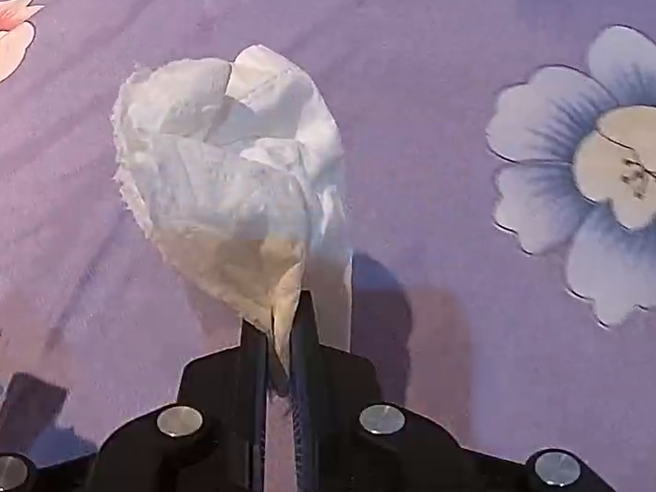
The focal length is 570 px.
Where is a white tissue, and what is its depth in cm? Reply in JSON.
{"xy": [231, 177], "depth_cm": 12.2}
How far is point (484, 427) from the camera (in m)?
0.158
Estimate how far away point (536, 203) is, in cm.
19.9
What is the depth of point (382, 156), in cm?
23.2
